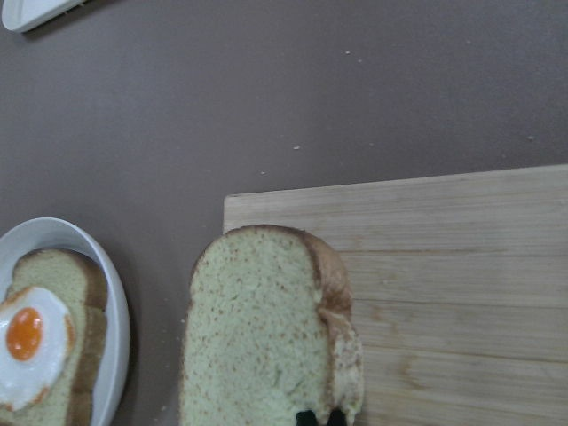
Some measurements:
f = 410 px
Q: I want to know how far point (31, 230) is from the camera. I need it in inches.
A: 13.8 inches
Q: Seen from the camera, which is farther off, point (464, 177) or point (49, 102)?
A: Point (49, 102)
Q: What's nearer the camera in this picture, point (127, 287) or point (413, 99)?
A: Point (413, 99)
Q: What is the true 3D distance from point (49, 102) to point (284, 93) in inches?
A: 10.6 inches
